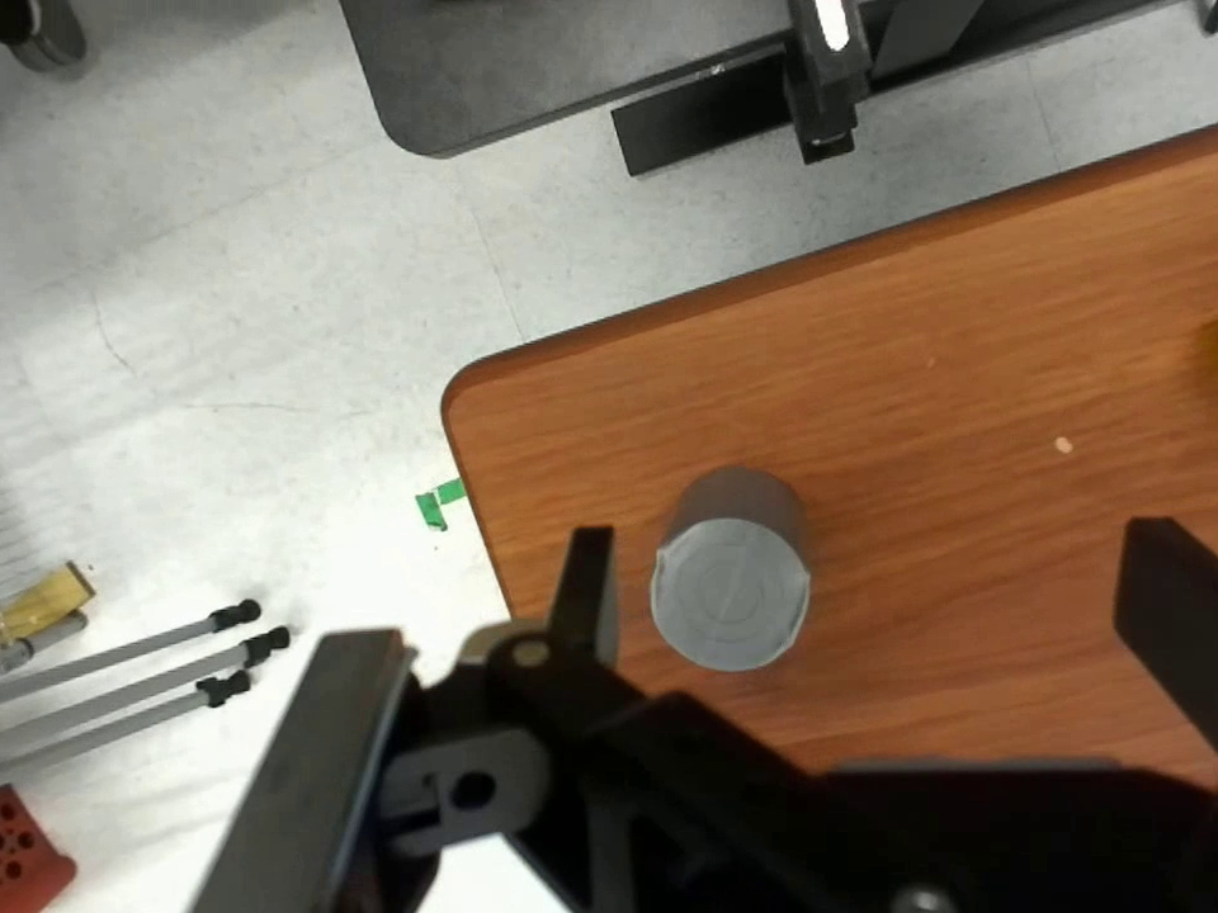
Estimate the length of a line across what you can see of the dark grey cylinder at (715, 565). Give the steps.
True size ~ 4.0 cm
Opposite edges: (658, 554), (810, 584)
Size in the image = sqrt((810 - 658)**2 + (584 - 554)**2) = 155 px
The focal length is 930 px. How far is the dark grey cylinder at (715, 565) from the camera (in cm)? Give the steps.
Depth = focal length * true size / size in the image = 930 * 4.0 / 155 = 24.0 cm
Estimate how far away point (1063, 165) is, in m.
0.951
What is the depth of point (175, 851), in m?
1.217
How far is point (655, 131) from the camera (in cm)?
98.2
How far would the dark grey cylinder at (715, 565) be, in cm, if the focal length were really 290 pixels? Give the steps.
Depth = focal length * true size / size in the image = 290 * 4.0 / 155 = 7.5 cm
